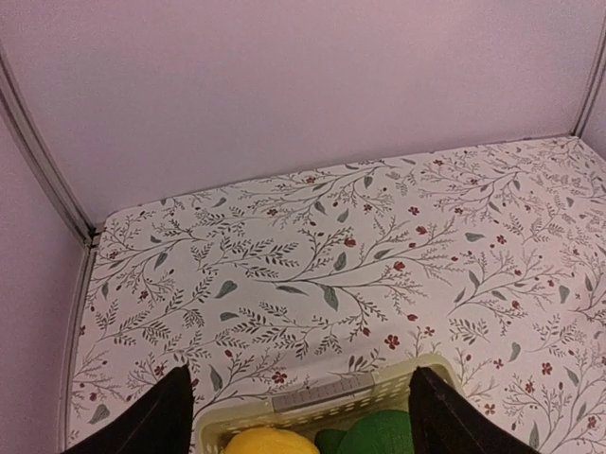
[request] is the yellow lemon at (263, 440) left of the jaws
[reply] yes
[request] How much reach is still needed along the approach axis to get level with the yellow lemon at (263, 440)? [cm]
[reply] 5.5
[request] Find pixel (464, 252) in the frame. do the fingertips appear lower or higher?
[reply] lower
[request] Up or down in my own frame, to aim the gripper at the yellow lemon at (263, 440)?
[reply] down
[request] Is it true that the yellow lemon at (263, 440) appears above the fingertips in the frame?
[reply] no
